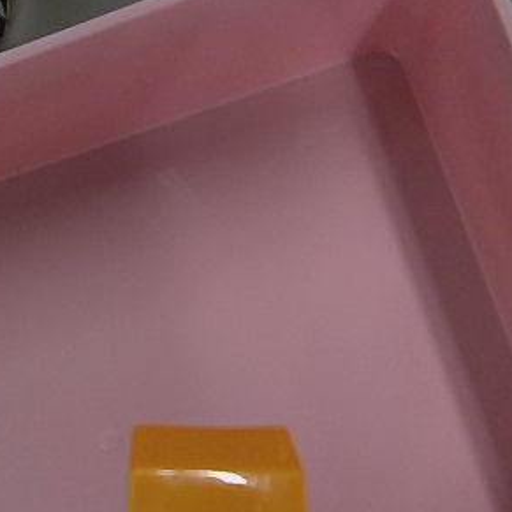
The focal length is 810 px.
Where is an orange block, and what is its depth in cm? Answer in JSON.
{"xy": [219, 495], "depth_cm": 13.3}
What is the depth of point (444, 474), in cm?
28.6
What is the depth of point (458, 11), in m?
0.237
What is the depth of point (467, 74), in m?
0.250
